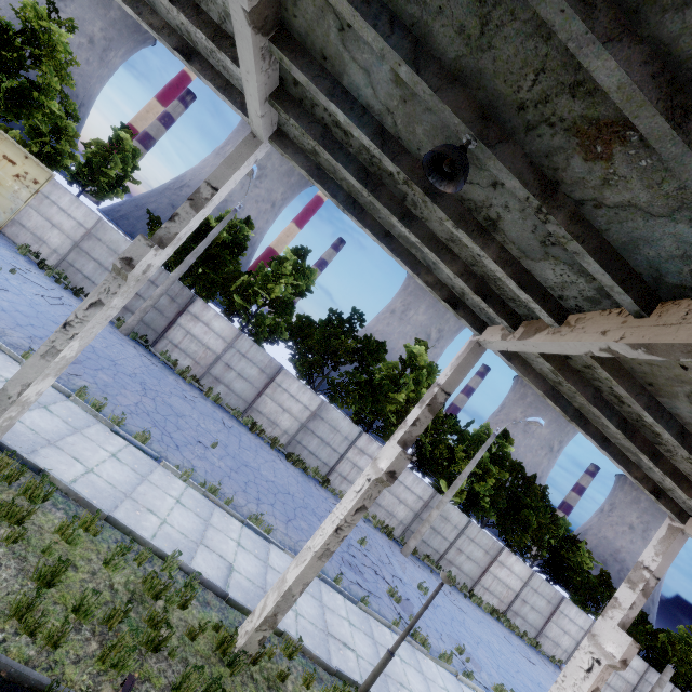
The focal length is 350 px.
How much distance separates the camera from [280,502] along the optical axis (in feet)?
44.7

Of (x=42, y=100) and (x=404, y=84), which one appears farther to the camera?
(x=42, y=100)

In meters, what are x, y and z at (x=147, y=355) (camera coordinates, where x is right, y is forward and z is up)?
(-9.92, 17.30, -0.46)

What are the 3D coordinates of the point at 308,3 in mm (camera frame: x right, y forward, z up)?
(-432, 4008, 3964)

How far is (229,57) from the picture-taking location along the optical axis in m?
5.33

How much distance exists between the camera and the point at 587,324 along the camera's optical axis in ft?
15.8

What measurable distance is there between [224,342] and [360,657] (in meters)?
14.9

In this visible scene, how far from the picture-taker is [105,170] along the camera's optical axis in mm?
30516

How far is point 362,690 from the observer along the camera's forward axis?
24.1 ft

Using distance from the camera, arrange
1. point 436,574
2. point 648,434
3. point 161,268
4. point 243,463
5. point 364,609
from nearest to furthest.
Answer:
point 648,434 < point 364,609 < point 243,463 < point 161,268 < point 436,574

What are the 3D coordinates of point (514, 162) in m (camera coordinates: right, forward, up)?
(1.81, 3.72, 1.97)

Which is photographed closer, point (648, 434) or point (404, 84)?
point (404, 84)

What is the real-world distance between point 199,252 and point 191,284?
171 inches

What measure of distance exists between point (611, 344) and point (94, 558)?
8734 millimetres

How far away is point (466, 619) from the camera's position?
17.6 metres

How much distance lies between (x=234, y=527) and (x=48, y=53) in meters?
29.9

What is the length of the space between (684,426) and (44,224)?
25.1 metres

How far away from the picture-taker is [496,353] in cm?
744

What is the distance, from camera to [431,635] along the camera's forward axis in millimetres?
13094

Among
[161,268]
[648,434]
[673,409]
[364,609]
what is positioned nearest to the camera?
[673,409]

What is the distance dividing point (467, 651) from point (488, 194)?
17713 mm

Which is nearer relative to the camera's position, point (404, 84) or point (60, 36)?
point (404, 84)

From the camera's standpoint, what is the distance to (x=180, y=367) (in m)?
18.8
